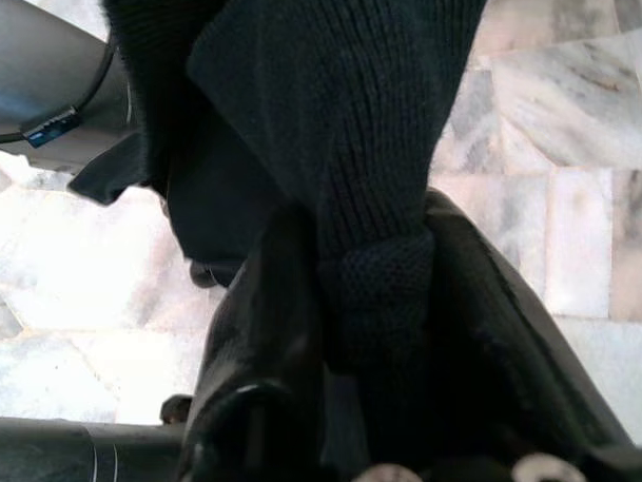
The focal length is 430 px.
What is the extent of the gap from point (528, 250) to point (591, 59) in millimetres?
474

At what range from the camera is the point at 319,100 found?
61mm

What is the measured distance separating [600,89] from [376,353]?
3.524 ft

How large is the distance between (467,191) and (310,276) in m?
0.838

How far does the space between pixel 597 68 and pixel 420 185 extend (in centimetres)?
109.4

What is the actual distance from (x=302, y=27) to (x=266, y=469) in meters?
0.066

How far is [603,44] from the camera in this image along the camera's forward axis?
93.2 cm

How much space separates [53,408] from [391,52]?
916 millimetres

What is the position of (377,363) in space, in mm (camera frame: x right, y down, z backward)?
(8, 18, -63)

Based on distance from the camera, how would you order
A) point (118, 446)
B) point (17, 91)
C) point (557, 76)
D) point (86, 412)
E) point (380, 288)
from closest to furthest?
point (380, 288) → point (17, 91) → point (118, 446) → point (86, 412) → point (557, 76)

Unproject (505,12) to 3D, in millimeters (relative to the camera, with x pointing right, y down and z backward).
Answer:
(427, -529, -979)

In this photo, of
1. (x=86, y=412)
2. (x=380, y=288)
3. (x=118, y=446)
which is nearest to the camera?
(x=380, y=288)

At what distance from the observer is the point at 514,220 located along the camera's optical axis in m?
0.819

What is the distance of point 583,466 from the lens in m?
0.065

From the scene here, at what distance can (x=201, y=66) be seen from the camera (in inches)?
3.52

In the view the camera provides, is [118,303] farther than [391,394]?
Yes

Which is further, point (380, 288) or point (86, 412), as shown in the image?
point (86, 412)

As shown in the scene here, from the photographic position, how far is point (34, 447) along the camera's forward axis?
230 mm

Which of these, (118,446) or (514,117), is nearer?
(118,446)

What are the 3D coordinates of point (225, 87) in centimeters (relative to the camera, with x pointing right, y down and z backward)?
(-2.0, -3.2, -8.9)

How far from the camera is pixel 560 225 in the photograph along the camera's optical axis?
812 mm

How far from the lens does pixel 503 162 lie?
857 millimetres

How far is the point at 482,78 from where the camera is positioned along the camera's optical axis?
0.923 m
